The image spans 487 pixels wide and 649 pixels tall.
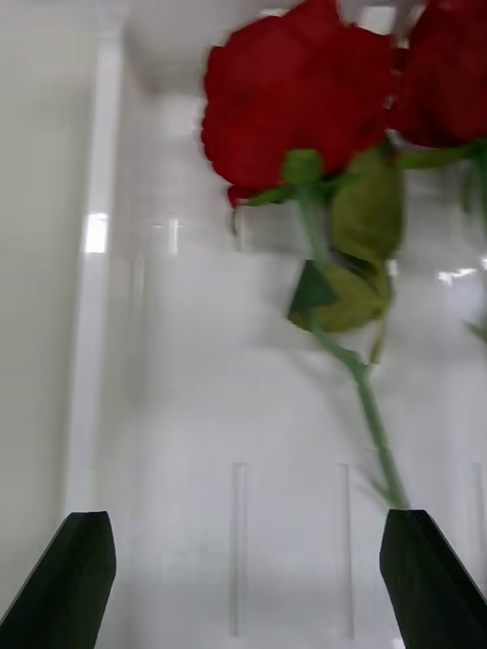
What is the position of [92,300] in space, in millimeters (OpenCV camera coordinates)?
(-65, -11, 179)

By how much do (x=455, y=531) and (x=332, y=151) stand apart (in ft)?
0.574

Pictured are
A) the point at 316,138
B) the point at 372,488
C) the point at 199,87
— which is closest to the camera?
the point at 316,138

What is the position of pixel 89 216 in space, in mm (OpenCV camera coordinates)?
(-69, -51, 186)

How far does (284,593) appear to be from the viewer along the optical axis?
17.8 cm

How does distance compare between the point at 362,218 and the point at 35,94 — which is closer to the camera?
the point at 362,218

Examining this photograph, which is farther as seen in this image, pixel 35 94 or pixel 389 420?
pixel 35 94

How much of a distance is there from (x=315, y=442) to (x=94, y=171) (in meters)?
0.165

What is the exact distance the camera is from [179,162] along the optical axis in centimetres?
21.4

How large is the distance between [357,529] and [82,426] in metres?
0.131

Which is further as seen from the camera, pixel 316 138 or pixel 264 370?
pixel 264 370

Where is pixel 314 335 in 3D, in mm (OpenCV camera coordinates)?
(34, 4, 181)

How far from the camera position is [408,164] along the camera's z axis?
0.651 feet

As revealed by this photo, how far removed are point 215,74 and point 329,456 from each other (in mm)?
174

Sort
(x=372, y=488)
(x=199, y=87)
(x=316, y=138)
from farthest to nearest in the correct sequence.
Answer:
(x=199, y=87)
(x=372, y=488)
(x=316, y=138)

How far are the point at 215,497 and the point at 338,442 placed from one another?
0.063 meters

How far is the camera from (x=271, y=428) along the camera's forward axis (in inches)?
7.50

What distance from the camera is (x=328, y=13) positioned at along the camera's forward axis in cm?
14.7

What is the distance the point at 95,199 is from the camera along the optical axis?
18.7 cm

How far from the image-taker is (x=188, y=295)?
202mm

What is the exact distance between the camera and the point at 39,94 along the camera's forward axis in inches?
9.17

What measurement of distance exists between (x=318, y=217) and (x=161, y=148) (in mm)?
93

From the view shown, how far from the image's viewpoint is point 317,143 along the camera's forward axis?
0.155m
